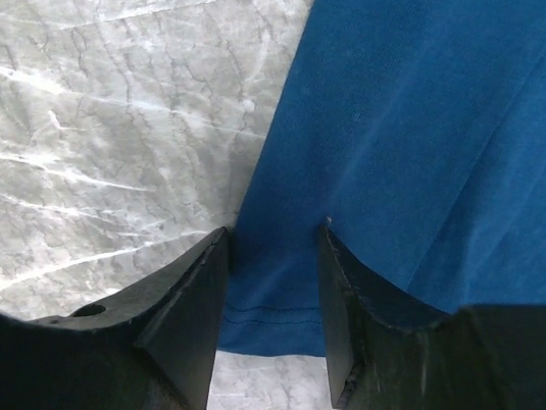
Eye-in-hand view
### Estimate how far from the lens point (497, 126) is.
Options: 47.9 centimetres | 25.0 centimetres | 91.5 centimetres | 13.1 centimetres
13.1 centimetres

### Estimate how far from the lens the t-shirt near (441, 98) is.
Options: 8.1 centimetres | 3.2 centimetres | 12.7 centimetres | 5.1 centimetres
12.7 centimetres

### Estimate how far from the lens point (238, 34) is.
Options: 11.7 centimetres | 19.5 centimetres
11.7 centimetres

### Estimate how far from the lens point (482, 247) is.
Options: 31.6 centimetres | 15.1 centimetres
15.1 centimetres

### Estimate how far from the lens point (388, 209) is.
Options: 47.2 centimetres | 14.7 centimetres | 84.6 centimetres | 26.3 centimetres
14.7 centimetres

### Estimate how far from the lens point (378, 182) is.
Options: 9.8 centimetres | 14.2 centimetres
14.2 centimetres

